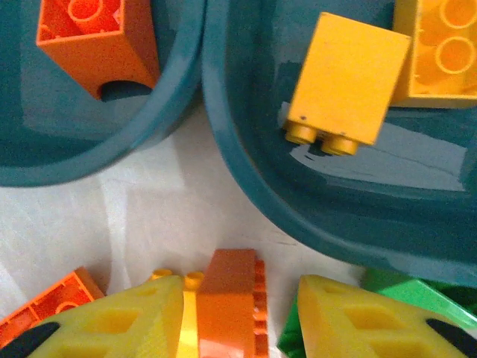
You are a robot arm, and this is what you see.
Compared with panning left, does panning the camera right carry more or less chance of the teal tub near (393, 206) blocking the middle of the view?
more
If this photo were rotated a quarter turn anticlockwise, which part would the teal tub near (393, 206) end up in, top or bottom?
top
